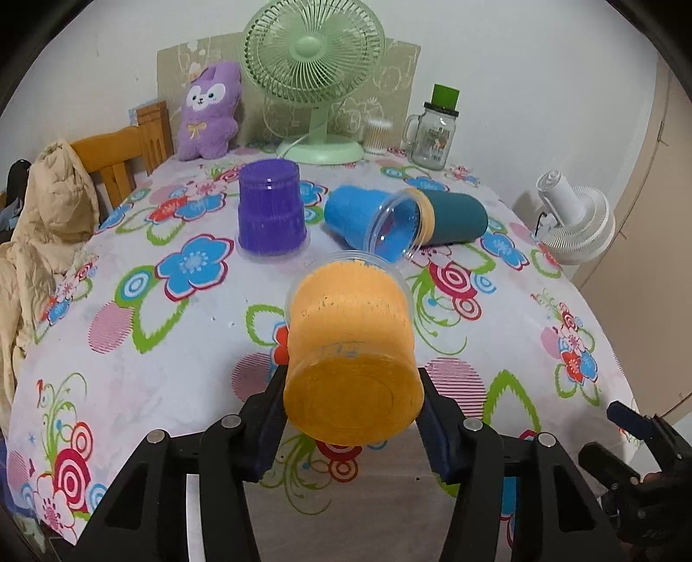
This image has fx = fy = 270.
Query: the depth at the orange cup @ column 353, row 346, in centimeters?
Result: 8.7 centimeters
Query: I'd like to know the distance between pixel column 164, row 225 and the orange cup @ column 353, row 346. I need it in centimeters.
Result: 31.7 centimeters
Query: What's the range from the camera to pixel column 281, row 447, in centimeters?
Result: 13.7 centimeters
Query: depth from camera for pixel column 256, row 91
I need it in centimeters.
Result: 41.9 centimeters
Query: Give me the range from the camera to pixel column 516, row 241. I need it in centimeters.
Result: 33.7 centimeters
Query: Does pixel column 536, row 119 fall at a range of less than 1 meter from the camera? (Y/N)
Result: Y
